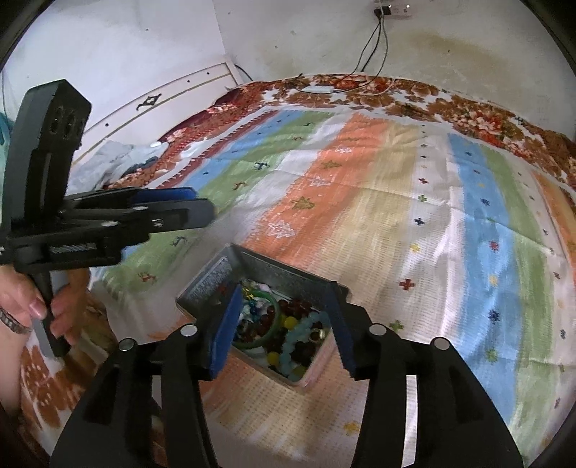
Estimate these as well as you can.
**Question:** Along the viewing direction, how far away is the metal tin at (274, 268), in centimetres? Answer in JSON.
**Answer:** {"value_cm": 22}

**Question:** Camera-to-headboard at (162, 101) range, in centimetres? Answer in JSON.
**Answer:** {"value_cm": 78}

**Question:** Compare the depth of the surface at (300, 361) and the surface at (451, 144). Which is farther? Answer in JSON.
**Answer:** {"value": "surface at (451, 144)"}

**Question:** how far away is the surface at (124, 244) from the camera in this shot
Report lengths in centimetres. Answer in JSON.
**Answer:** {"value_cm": 9}

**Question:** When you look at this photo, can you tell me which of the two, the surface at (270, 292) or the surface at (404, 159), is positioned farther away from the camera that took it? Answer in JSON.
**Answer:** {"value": "surface at (404, 159)"}

